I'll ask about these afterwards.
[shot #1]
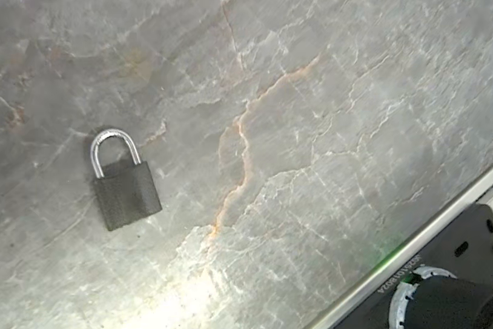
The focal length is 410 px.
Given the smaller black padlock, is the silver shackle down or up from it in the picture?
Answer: up
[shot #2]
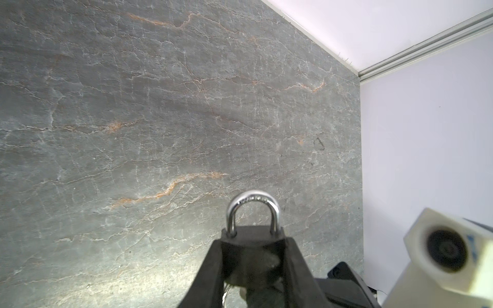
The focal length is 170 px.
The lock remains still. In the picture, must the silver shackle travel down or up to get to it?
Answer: down
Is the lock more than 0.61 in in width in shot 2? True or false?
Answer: true
